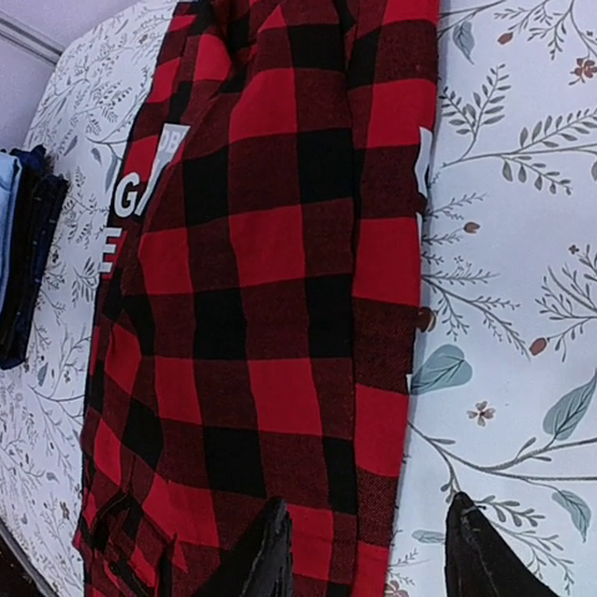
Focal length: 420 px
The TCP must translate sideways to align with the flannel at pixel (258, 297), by 0.05 metres left.
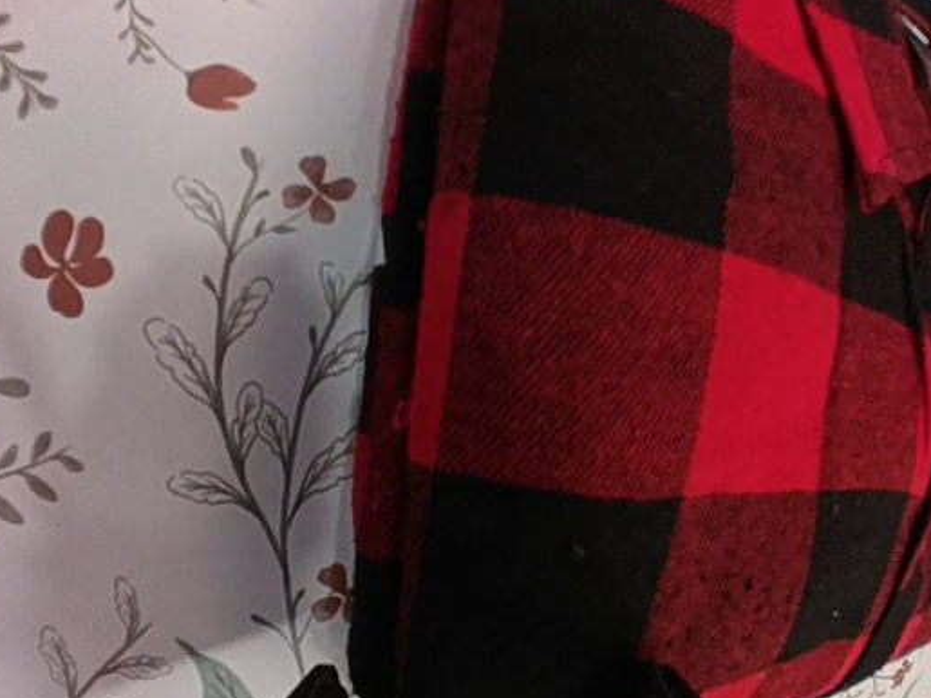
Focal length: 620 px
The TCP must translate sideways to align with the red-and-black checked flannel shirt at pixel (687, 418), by 0.03 metres right.
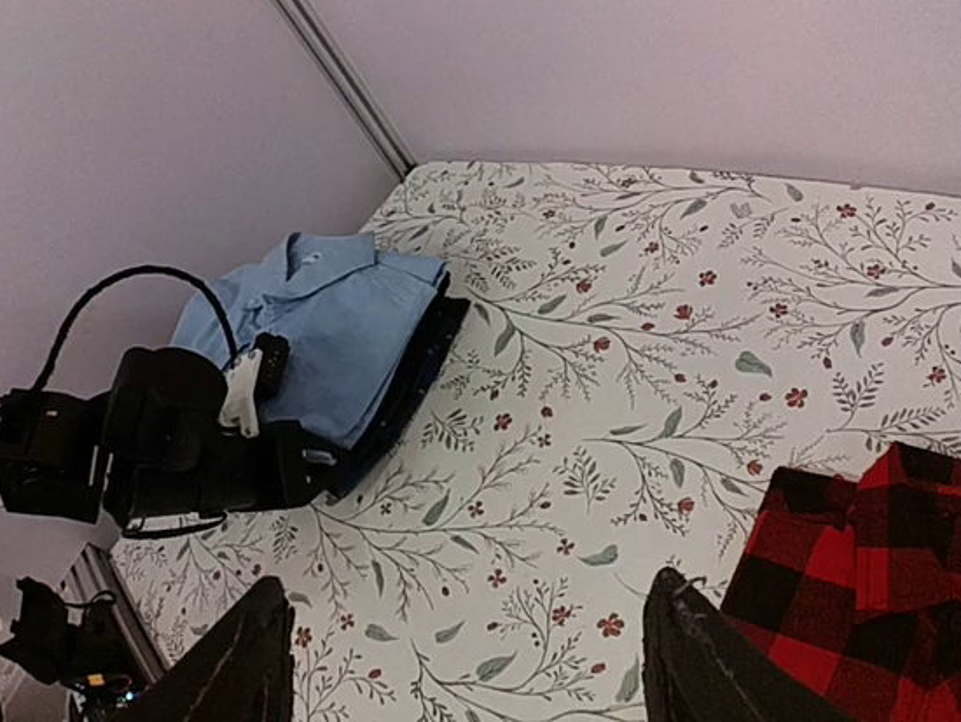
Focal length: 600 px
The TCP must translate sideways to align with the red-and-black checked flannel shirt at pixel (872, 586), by 0.22 metres right.
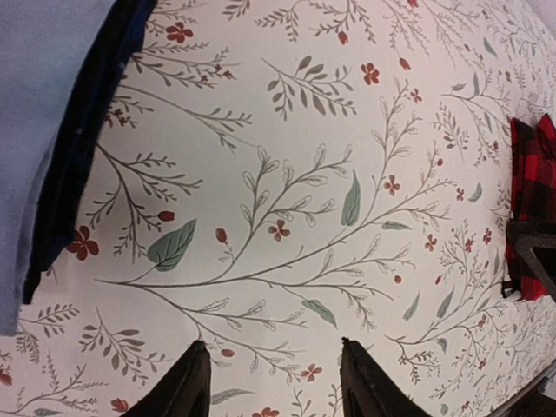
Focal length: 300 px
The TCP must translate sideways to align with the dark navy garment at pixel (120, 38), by 0.08 metres left.
